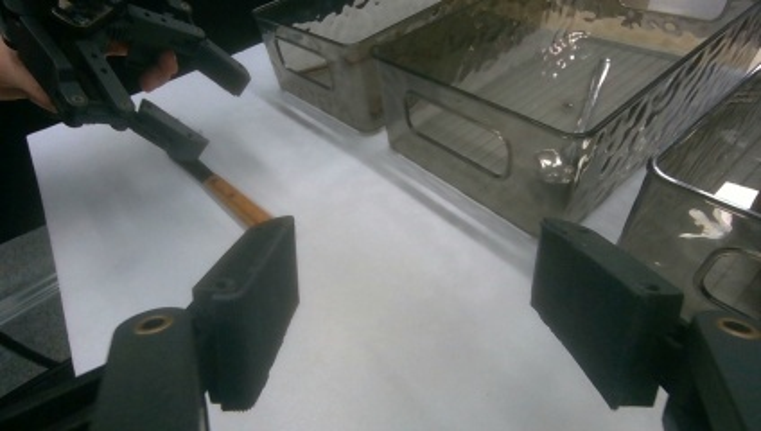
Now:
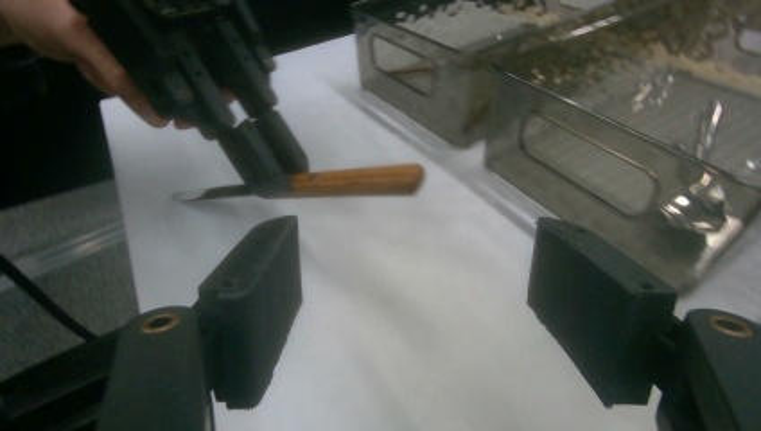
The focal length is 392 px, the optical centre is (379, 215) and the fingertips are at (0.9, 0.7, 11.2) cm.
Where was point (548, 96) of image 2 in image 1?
[417, 76]
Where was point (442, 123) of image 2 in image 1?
[349, 113]
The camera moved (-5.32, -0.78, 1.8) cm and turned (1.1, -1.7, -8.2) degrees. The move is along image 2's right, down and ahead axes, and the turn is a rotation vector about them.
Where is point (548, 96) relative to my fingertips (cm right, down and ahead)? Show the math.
Same point in image 1: (417, 76)
Lens distortion: small
Without the rotation = (417, 76) rotated by (-1.1, 1.7, 8.2) degrees = (447, 91)
Shift in x = 447 − 548 = -101 px
Pixels from centre = 447 − 379 = 68 px
Depth = (focal length × move right − pixels from centre × move ahead) ÷ shift = (392 × (-5.32) − 68 × 1.8) ÷ (-101) = (-2085.44 − 122.4) ÷ (-101) = -2207.84 ÷ (-101) = 21.9 cm
Right of the camera = (x − centre x) × depth ÷ focal length = (548 − 379) × 21.9 ÷ 392 = 9.4 cm
Down from the camera = (y − centre y) × depth ÷ focal length = (96 − 215) × 21.9 ÷ 392 = -6.6 cm
From the fingertips = (right, down, depth) − fingertips = (9.4, -6.6, 21.9) − (0.9, 0.7, 11.2) = (8.5, -7.3, 10.7) cm
Is that point where the fingertips would close? no
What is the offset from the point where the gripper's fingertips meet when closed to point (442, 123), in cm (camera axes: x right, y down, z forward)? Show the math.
Same point in image 1: (349, 113)
Lens distortion: small
Without the rotation = (349, 113) rotated by (-1.1, 1.7, 8.2) degrees = (375, 119)
Shift in x = 375 − 442 = -67 px
Pixels from centre = 375 − 379 = -4 px
Depth = (focal length × move right − pixels from centre × move ahead) ÷ shift = (392 × (-5.32) − (-4) × 1.8) ÷ (-67) = (-2085.44 − (-7.2)) ÷ (-67) = -2078.24 ÷ (-67) = 31.0 cm
Right of the camera = (x − centre x) × depth ÷ focal length = (442 − 379) × 31.0 ÷ 392 = 5.0 cm
Down from the camera = (y − centre y) × depth ÷ focal length = (123 − 215) × 31.0 ÷ 392 = -7.3 cm
From the fingertips = (right, down, depth) − fingertips = (5.0, -7.3, 31.0) − (0.9, 0.7, 11.2) = (4.1, -8.0, 19.8) cm
Is that point where the fingertips would close? no
